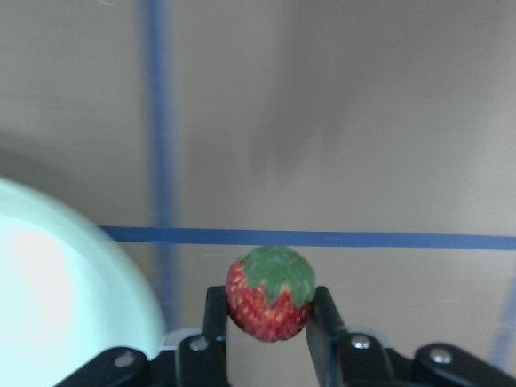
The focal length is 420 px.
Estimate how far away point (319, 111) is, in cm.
21.9
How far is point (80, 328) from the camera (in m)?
0.239
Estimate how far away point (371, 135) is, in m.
0.227
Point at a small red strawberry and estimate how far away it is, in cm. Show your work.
Location: (270, 283)
Opposite edges: (270, 246), (270, 341)
Size in pixels = 341 - 246 = 95 px
True size ≈ 3.4 cm
Distance = focal length * true size / size in pixels = 420 * 3.4 / 95 = 15.0 cm
